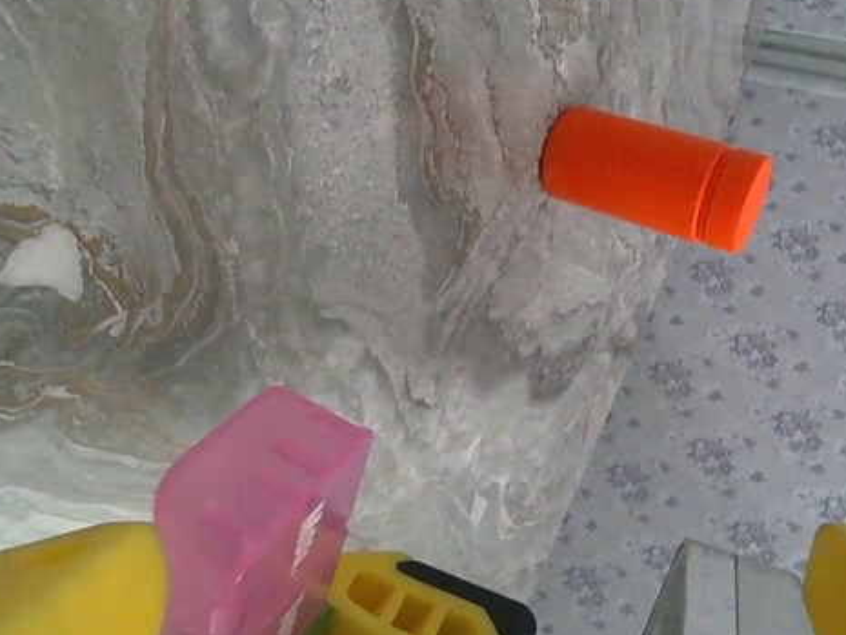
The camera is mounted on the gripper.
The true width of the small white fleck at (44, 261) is 0.6 inches.
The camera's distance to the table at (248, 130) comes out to 8.5 inches.
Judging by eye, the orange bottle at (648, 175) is 14.0 inches from the camera.
